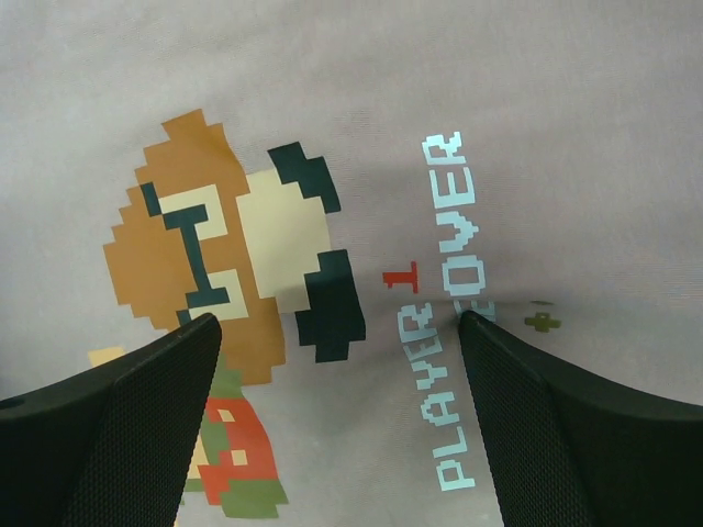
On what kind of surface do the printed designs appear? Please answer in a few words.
A plain grey fabric surface
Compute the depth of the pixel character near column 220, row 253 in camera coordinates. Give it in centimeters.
16.9 cm
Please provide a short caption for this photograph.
Pixel-art game print between gripper fingers
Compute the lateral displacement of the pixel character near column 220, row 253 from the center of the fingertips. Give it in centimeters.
left: 4.6 cm
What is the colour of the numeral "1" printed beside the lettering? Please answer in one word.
Red
